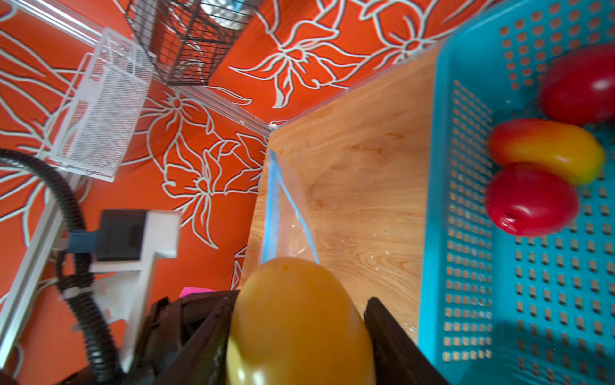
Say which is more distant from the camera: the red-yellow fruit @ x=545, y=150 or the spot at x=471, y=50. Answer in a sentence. Of the red-yellow fruit @ x=545, y=150 and the spot at x=471, y=50, the more remote from the camera is the spot at x=471, y=50.
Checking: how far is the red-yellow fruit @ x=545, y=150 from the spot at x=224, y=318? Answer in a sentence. From the red-yellow fruit @ x=545, y=150 to the spot at x=224, y=318 it is 28.9 centimeters.
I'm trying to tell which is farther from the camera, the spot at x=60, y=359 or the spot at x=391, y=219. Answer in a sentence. Out of the spot at x=60, y=359 and the spot at x=391, y=219, the one further from the camera is the spot at x=60, y=359.
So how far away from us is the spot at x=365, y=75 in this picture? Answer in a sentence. The camera depth at the spot at x=365, y=75 is 48.2 centimeters.
